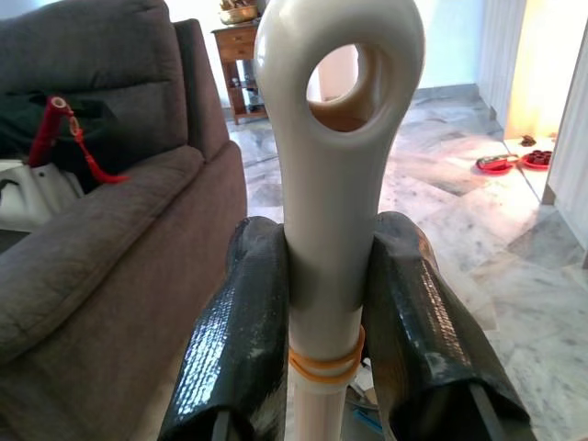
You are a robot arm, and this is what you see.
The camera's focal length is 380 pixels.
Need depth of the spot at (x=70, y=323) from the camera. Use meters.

0.618 metres

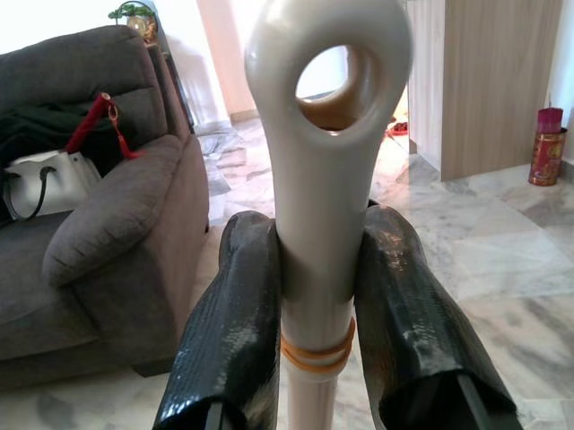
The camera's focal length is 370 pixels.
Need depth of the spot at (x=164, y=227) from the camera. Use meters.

0.963 metres

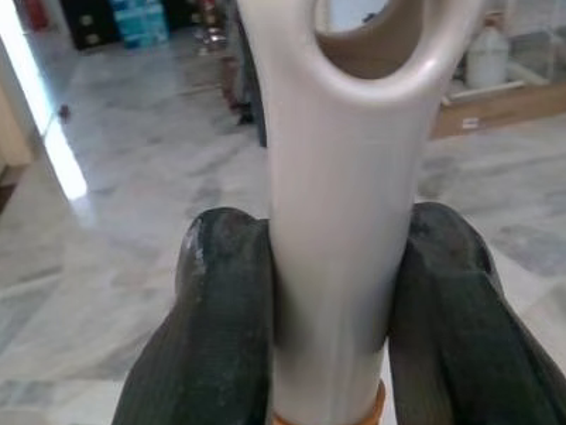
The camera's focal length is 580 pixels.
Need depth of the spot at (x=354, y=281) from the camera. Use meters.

0.082 metres

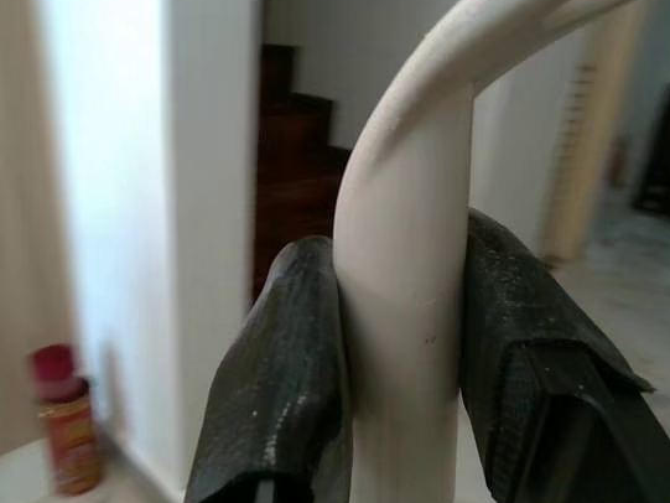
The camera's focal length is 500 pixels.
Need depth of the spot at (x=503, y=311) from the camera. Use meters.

0.063 metres

